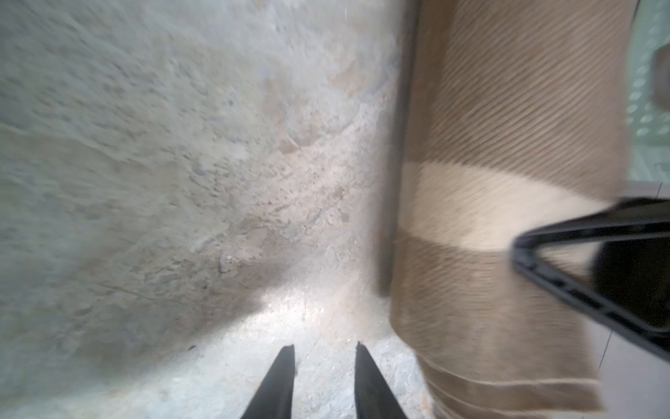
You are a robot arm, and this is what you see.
tool tip to the tan scarf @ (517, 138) (centimeters) = 10.7
